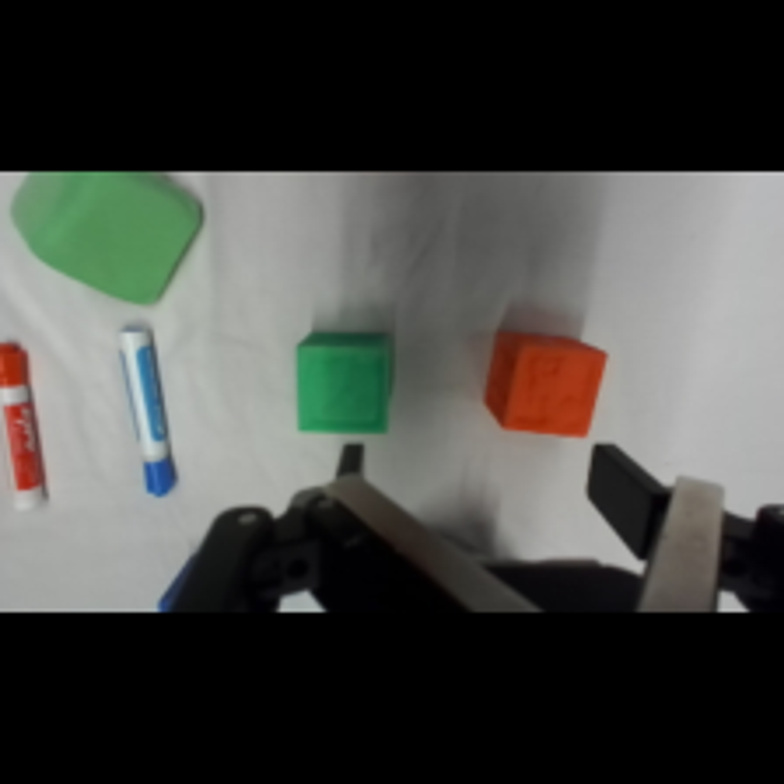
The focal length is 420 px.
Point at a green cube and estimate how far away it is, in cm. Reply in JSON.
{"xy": [344, 379], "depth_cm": 25.1}
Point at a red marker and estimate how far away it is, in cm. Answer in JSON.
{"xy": [15, 376], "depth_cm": 28.8}
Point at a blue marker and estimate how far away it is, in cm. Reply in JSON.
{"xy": [138, 348], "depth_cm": 27.9}
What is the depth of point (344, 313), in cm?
28.9
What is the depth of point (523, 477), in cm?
32.4
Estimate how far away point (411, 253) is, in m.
0.280
